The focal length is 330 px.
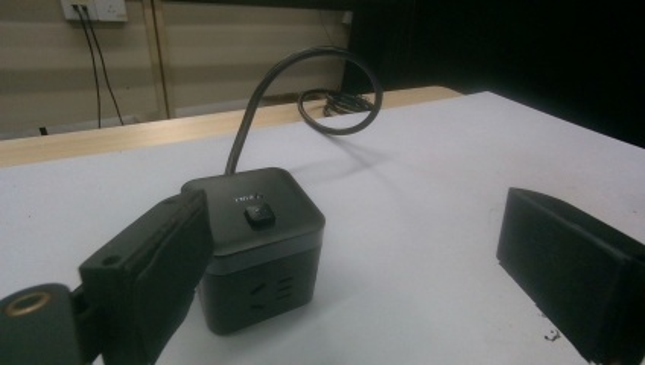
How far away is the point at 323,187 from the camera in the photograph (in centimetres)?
28.3

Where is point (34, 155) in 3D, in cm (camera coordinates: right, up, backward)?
(-27.0, 2.5, -30.6)

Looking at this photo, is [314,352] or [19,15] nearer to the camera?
[314,352]

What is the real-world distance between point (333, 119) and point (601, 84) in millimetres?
749

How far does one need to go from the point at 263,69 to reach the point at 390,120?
122.2 centimetres

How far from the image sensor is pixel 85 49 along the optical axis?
3.566 feet

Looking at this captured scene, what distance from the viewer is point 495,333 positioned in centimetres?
18.4

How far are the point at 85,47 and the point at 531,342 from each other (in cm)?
138.5

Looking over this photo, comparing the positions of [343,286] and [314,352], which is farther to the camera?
[343,286]

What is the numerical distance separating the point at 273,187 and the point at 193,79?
53.69 inches

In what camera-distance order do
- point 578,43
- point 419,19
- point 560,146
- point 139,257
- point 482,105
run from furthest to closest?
point 419,19 → point 578,43 → point 482,105 → point 560,146 → point 139,257

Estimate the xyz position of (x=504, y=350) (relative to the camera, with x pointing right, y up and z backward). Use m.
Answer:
(0.098, -0.090, -0.176)

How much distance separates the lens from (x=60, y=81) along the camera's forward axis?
108.6cm

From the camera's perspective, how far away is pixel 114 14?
1.093 m

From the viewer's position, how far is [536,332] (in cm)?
18.8

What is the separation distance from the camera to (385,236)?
24.1 cm

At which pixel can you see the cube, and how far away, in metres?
(259, 244), 0.143 metres

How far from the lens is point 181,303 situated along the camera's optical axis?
0.073 m
